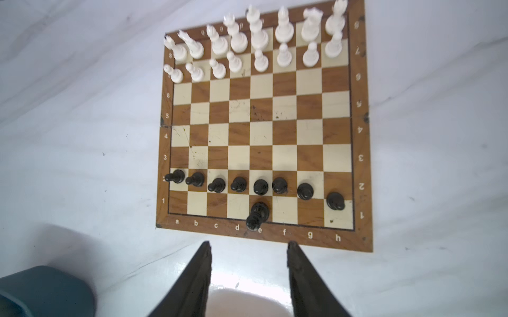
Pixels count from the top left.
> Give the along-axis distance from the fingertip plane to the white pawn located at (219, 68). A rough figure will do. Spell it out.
one hundred sixty-one millimetres
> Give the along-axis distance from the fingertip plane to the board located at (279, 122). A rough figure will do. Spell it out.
one hundred twenty-three millimetres
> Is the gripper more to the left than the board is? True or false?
true
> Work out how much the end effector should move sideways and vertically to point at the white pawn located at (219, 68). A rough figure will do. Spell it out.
left twenty-nine millimetres / up seventy-four millimetres
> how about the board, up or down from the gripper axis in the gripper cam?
up
